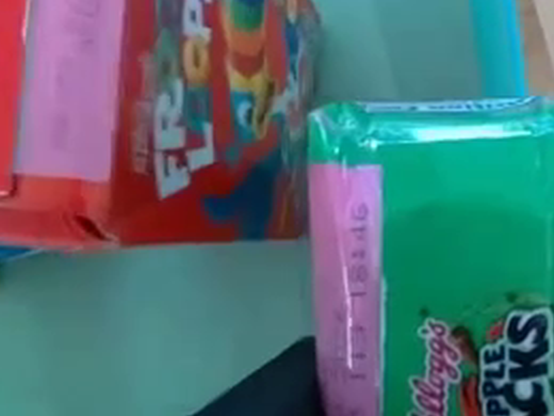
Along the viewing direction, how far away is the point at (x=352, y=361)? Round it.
Around 8 cm
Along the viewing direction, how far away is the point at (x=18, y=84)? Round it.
Around 10 cm
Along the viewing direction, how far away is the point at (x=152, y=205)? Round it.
Around 11 cm
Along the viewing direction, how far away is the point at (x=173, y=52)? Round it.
Around 12 cm
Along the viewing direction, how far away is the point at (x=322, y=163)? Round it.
Around 8 cm
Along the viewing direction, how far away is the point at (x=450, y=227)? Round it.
Around 8 cm
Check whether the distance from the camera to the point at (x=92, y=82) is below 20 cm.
Yes
